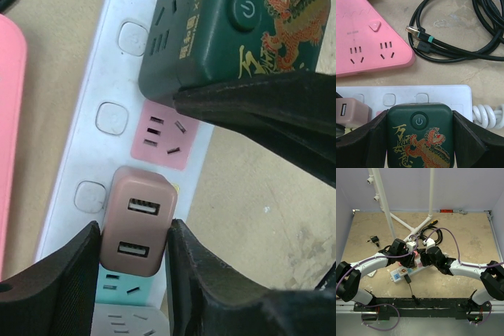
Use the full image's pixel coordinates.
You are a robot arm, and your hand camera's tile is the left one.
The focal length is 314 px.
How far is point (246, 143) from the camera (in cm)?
22.5
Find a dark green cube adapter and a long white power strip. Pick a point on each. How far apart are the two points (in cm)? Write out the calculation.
Dark green cube adapter: pixel (238, 36), depth ≈ 10.8 cm
Long white power strip: pixel (111, 90), depth ≈ 15.7 cm
Difference in the image plane ≈ 5.1 cm
Depth difference = 15.7 − 10.8 = 4.9 cm
Straight-line distance = √(difference in the image plane² + depth difference²) = √(5.1² + 4.9²) = 7.1 cm
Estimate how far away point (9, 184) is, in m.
0.149
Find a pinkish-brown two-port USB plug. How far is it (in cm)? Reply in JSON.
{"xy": [137, 231], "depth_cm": 12.5}
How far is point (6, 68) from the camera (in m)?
0.139
